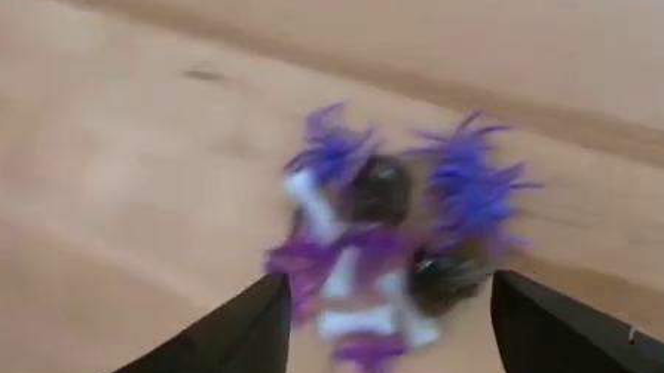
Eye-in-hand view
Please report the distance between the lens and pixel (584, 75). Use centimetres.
It's roughly 13.2 centimetres from the lens.

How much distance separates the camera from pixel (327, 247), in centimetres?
It's about 15.2 centimetres away.

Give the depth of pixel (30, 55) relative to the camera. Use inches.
Maybe 7.7 inches.

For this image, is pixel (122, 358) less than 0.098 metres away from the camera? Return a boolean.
false

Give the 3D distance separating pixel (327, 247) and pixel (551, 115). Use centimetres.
It comes to 7.7 centimetres.

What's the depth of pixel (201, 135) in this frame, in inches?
It's about 6.8 inches away.

